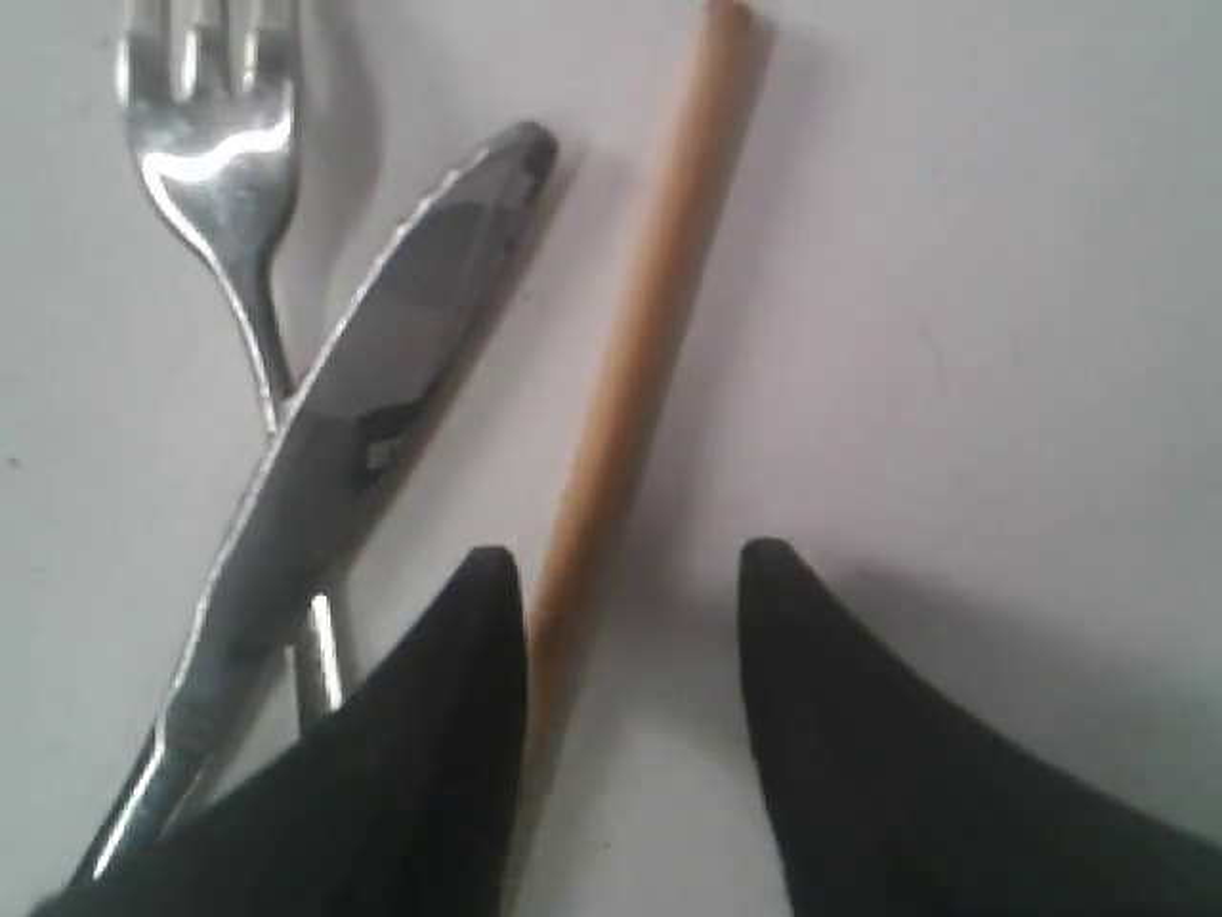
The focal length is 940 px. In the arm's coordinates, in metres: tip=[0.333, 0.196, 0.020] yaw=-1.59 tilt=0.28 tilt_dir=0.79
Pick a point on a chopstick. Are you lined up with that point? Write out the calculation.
Chopstick: at (642, 323)
Spot straight below the gripper: (625, 620)
Offset right in the picture ≈ 0.000 m
Offset up in the picture ≈ 0.043 m
Picture right, in the arm's axes = (cos(yaw), sin(yaw)) = (cos(-1.59), sin(-1.59)) = (-0.019, -1.000)
Picture up, in the arm's axes = (-sin(yaw), cos(yaw)) = (1.000, -0.019)
Move = offset right × picture right + offset up × picture up = 0.000 × (-0.019, -1.000) + 0.043 × (1.000, -0.019) = (0.043, -0.001) m
New position = tip + move = (0.333, 0.196) + (0.043, -0.001) = (0.376, 0.195) m
Length of the move = √(0.043² + (-0.001)²) = 0.043 m
Lined up (within 0.02 m)? 0.043 ≥ 0.02, so no
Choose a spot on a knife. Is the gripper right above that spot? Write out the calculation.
Knife: at (361, 409)
Spot straight below the gripper: (625, 620)
Offset right in the picture ≈ -0.040 m
Offset up in the picture ≈ 0.029 m
Picture right, in the arm's axes = (cos(yaw), sin(yaw)) = (cos(-1.59), sin(-1.59)) = (-0.019, -1.000)
Picture up, in the arm's axes = (-sin(yaw), cos(yaw)) = (1.000, -0.019)
Move = offset right × picture right + offset up × picture up = -0.040 × (-0.019, -1.000) + 0.029 × (1.000, -0.019) = (0.030, 0.039) m
New position = tip + move = (0.333, 0.196) + (0.030, 0.039) = (0.363, 0.235) m
Length of the move = √(0.030² + 0.039²) = 0.049 m
Lined up (within 0.02 m)? 0.049 ≥ 0.02, so no
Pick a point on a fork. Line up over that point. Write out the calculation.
Fork: at (207, 165)
Spot straight below the gripper: (625, 620)
Offset right in the picture ≈ -0.063 m
Offset up in the picture ≈ 0.064 m
Picture right, in the arm's axes = (cos(yaw), sin(yaw)) = (cos(-1.59), sin(-1.59)) = (-0.019, -1.000)
Picture up, in the arm's axes = (-sin(yaw), cos(yaw)) = (1.000, -0.019)
Move = offset right × picture right + offset up × picture up = -0.063 × (-0.019, -1.000) + 0.064 × (1.000, -0.019) = (0.065, 0.062) m
New position = tip + move = (0.333, 0.196) + (0.065, 0.062) = (0.398, 0.258) m
Length of the move = √(0.065² + 0.062²) = 0.090 m
Lined up before the move (within 0.02 m)? 0.090 ≥ 0.02, so no
